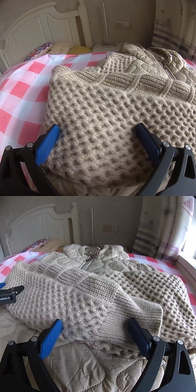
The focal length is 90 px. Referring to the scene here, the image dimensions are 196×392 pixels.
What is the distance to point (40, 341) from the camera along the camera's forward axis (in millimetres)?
63

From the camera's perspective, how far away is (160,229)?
381 mm

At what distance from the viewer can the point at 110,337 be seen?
0.319 feet

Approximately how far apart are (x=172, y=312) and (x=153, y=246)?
0.630m

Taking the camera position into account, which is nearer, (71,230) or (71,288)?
(71,288)

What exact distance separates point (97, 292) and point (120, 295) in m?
0.033

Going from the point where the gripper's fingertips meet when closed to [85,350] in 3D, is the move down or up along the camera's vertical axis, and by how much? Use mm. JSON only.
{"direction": "down", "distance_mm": 27}

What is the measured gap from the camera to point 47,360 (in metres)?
0.080

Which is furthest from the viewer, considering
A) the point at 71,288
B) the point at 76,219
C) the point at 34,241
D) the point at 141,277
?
the point at 34,241

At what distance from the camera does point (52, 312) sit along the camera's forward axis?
11.9 centimetres

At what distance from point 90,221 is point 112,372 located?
117.5 cm

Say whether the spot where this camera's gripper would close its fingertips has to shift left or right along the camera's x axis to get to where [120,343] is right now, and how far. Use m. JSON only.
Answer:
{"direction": "right", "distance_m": 0.027}

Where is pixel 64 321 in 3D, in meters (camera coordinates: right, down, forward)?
(-0.044, 0.036, 0.110)

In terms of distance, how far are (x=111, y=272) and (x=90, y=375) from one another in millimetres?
201

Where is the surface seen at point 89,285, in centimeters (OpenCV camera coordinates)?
(-1.2, -1.3, 14.1)

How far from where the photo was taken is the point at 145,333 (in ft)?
0.250

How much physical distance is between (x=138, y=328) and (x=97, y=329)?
0.154ft

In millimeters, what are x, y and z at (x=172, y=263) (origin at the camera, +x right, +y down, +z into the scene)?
(397, -163, 352)

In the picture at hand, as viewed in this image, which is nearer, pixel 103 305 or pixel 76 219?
pixel 103 305

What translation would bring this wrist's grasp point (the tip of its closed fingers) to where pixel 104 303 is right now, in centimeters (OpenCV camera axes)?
(0.9, -2.6, -0.6)

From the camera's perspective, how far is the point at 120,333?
9.9 cm

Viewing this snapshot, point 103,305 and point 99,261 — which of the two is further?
point 99,261

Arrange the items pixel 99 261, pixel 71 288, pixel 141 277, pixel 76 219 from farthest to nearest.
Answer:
pixel 76 219
pixel 99 261
pixel 141 277
pixel 71 288

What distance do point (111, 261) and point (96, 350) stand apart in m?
0.222

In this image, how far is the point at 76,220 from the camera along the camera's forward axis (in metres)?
0.780

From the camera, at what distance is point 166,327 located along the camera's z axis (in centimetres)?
10.3

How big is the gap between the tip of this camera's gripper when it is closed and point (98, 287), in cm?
4.9
